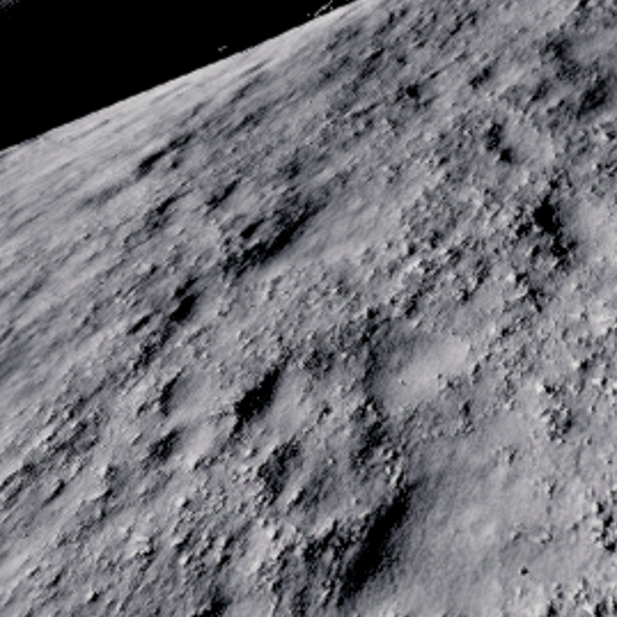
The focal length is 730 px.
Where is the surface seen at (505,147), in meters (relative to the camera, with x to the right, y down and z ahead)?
(2.33, -1.93, 8.46)

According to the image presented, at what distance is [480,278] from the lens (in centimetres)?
703

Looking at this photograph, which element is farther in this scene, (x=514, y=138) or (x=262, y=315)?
(x=514, y=138)

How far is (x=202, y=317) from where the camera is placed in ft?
27.4

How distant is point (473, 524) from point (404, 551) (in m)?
0.50

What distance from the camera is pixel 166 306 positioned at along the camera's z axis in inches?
347

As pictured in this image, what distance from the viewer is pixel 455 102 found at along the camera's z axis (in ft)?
32.1

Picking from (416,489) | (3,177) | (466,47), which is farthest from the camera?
(3,177)

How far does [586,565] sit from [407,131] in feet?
20.4

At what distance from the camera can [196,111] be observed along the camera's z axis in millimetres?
13515

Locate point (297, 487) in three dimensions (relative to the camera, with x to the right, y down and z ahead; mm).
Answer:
(-90, 1305, 6175)

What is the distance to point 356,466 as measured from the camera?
6.08 metres

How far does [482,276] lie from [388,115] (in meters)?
4.08

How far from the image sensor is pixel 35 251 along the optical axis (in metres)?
11.5

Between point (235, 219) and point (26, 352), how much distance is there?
118 inches

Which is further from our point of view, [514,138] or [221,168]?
[221,168]

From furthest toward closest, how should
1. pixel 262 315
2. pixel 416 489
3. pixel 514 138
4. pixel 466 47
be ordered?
pixel 466 47
pixel 514 138
pixel 262 315
pixel 416 489

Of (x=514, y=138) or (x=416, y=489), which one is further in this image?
(x=514, y=138)

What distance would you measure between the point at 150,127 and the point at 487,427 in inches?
398

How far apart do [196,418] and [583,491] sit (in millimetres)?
3495

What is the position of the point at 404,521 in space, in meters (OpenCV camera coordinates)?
(0.67, 1.40, 5.58)

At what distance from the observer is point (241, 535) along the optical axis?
607 cm

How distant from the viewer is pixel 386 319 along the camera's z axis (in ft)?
23.4
